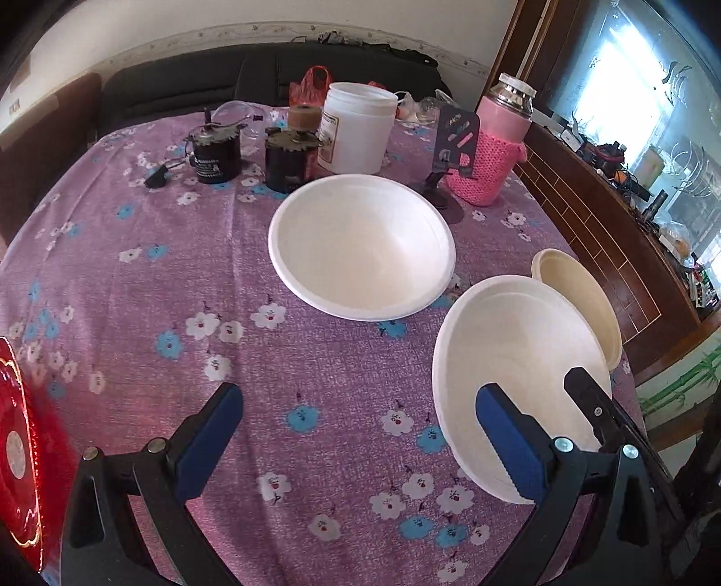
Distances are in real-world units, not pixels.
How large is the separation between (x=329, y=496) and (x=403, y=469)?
0.049 metres

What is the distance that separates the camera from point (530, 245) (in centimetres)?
31.0

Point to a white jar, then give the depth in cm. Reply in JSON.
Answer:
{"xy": [356, 131], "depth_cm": 26.2}

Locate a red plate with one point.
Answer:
(18,455)

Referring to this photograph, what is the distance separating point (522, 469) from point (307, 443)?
0.123m

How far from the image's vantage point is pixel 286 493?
5.03 inches

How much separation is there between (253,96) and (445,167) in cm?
113.7

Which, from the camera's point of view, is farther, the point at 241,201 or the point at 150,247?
the point at 241,201

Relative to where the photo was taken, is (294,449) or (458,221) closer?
(294,449)

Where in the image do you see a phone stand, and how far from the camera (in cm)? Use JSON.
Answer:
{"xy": [451, 149], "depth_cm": 26.1}

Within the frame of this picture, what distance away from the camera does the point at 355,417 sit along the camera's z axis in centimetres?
16.4

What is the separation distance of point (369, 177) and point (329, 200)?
4.0 cm

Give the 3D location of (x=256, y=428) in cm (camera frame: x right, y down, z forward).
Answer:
(-6.3, 7.5, 14.7)

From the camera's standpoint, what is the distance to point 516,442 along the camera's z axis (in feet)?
0.233

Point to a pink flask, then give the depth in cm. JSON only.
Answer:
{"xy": [491, 149], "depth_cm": 26.6}

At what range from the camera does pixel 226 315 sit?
0.600ft

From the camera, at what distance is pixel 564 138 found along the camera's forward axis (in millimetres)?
697

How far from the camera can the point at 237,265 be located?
0.683 feet

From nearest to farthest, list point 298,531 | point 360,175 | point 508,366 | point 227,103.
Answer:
point 298,531 → point 508,366 → point 360,175 → point 227,103

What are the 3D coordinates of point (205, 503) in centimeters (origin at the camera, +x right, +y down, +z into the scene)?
(-9.0, 11.6, 11.1)

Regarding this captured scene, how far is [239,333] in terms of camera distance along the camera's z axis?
17.9 cm

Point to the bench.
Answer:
[180, 83]
